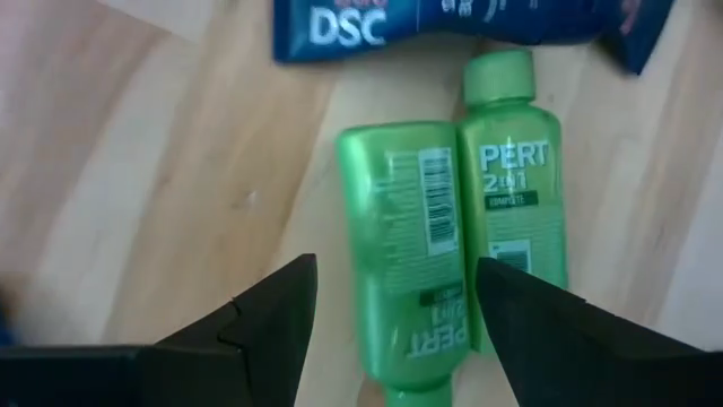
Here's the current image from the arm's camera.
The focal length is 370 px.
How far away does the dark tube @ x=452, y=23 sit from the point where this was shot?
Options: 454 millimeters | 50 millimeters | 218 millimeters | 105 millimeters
105 millimeters
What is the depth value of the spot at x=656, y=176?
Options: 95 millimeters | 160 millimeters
160 millimeters
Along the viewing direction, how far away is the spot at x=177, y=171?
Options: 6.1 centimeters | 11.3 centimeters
11.3 centimeters
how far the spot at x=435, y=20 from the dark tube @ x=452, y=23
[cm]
0.5 centimeters
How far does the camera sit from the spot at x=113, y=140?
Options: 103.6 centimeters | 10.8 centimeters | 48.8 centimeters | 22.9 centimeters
10.8 centimeters
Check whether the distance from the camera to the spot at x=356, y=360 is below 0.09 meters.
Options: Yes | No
No
